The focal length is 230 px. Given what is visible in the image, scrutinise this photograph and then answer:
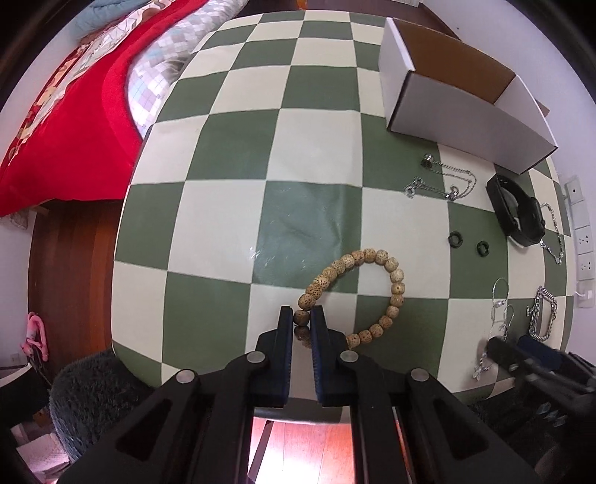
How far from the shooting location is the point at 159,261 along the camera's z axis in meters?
0.171

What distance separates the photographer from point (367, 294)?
156mm

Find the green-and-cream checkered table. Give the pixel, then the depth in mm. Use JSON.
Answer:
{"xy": [231, 156], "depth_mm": 182}

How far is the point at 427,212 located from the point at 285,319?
0.457 feet

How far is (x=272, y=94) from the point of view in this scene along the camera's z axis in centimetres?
19.2

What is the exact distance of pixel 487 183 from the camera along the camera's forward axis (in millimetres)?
158

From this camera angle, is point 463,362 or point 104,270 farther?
point 104,270

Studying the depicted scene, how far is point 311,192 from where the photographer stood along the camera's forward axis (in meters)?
0.171

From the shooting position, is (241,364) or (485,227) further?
(485,227)

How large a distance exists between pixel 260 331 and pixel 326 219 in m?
0.095

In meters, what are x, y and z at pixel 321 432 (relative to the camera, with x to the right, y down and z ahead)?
(0.064, 0.541, 0.529)

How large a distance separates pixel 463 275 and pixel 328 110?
0.621 ft

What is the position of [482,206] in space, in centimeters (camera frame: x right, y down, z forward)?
(17.0, -4.3, 16.0)

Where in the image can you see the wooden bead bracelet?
(396, 296)

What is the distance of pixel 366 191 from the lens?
0.168m

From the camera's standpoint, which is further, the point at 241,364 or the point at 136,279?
the point at 136,279

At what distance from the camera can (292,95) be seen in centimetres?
19.0

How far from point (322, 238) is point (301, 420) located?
143 mm

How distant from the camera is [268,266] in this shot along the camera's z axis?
0.538ft

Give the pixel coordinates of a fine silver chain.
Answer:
(449,196)
